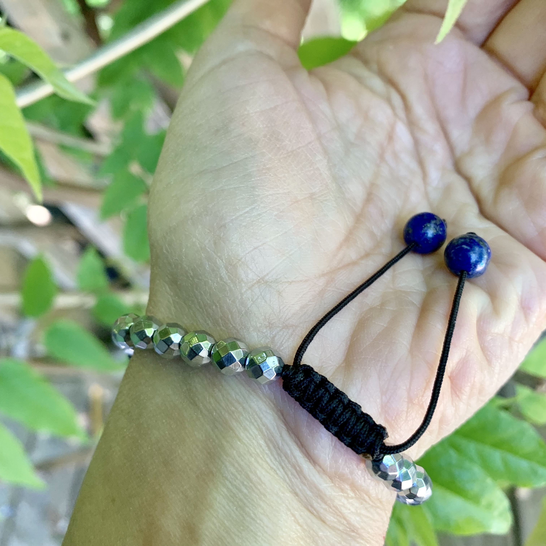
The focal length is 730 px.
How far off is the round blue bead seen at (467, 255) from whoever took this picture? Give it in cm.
13.4 cm
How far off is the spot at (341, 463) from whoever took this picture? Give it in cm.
12.3 cm
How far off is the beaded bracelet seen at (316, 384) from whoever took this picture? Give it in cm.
12.0 cm
